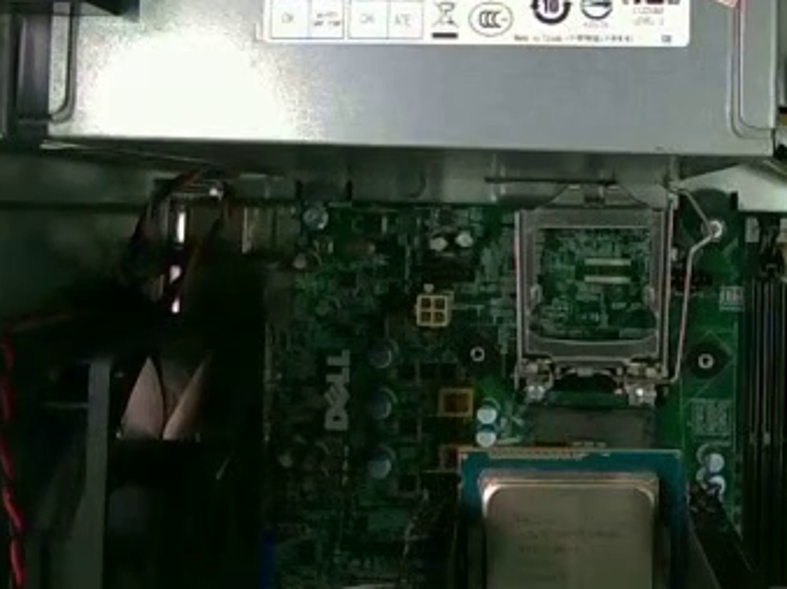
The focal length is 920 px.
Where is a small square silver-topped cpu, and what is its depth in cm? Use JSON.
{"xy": [569, 536], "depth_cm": 15.1}
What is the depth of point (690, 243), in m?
0.304
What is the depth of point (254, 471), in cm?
25.7
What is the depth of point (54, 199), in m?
0.197
